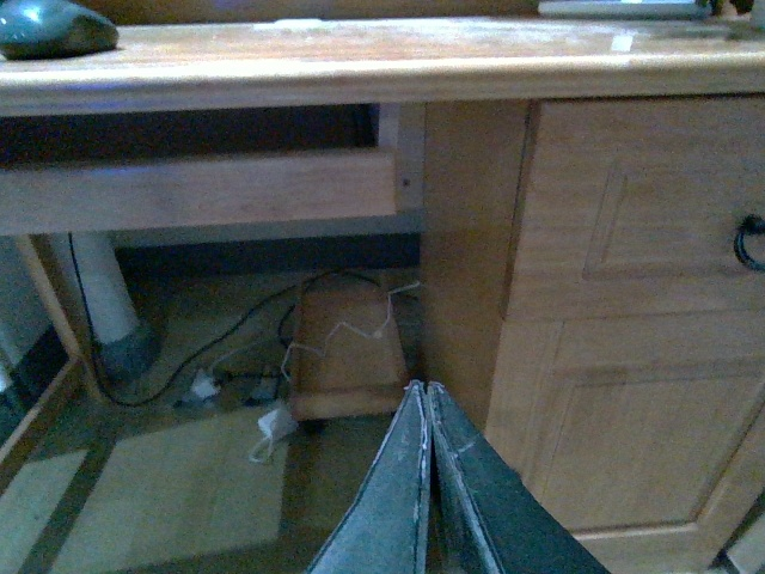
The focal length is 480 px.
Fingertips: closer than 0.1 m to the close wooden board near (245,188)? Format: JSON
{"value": false}
